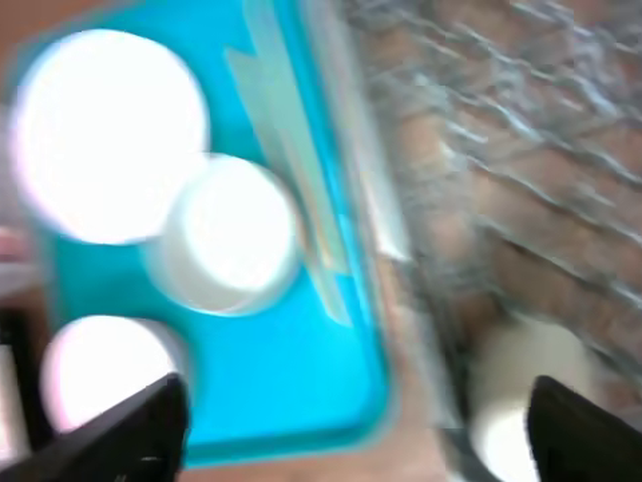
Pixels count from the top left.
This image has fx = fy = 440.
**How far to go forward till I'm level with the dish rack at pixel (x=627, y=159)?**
8.1 in.

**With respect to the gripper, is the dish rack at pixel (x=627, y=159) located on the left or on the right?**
Right.

